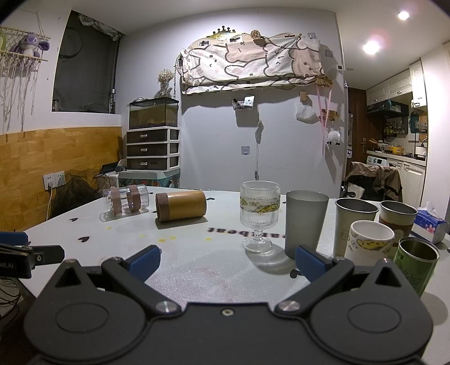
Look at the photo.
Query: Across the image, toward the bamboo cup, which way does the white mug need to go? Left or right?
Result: Left
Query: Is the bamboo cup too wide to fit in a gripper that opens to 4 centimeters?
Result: Yes
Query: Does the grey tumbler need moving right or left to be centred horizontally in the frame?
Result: Left
